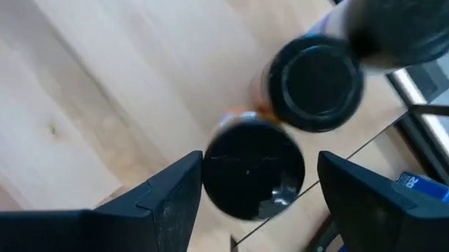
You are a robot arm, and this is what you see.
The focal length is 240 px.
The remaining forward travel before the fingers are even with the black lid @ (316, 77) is 0.008 m.
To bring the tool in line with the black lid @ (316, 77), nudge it right.
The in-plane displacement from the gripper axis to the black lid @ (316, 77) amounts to 0.023 m to the right and 0.036 m up.
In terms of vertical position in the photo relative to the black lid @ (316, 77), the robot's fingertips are further down.
